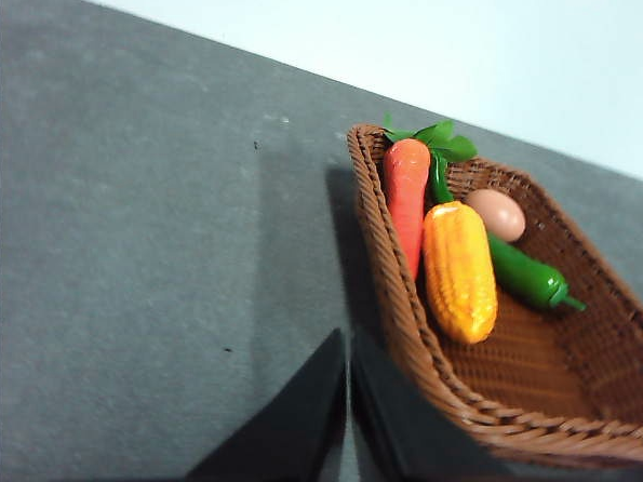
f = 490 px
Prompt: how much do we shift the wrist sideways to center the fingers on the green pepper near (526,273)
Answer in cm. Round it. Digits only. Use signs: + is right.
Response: 13

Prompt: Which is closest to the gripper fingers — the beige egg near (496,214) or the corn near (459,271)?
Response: corn

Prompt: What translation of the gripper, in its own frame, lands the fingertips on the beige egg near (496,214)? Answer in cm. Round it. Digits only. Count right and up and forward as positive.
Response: (13, -7, 30)

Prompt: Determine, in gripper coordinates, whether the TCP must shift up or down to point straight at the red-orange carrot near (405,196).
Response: down

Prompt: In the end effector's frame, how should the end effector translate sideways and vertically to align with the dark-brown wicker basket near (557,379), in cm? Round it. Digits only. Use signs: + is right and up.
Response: (14, -14)

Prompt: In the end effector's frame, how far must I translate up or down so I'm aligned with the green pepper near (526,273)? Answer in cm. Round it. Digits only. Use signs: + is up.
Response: -9

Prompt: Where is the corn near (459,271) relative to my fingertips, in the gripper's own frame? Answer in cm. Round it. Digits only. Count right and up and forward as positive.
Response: (7, -6, 17)

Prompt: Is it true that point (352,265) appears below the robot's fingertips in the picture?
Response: no

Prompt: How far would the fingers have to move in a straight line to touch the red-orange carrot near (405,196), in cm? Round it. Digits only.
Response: 26

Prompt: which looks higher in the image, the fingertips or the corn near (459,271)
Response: the corn near (459,271)

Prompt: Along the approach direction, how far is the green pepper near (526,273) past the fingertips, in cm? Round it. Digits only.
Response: 23

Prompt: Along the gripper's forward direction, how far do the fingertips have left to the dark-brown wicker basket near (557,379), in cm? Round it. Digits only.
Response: 16

